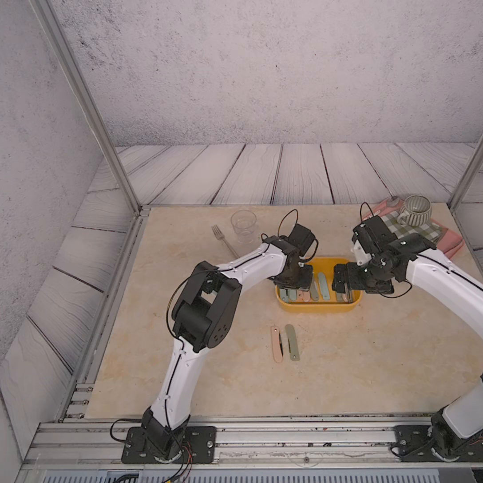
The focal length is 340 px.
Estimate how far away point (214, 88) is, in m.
0.945
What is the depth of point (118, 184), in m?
1.153
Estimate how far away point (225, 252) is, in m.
1.102
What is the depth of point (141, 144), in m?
1.077
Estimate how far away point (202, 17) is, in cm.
81.3
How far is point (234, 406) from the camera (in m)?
0.802
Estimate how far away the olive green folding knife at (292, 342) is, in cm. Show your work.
Edges: (288, 324), (295, 360)
True size: about 9.8 cm
Size in pixels = sqrt((295 - 288)^2 + (360 - 324)^2) = 37 px
Distance = focal length * true size / size in pixels = 340 * 9.8 / 37 = 90.1 cm
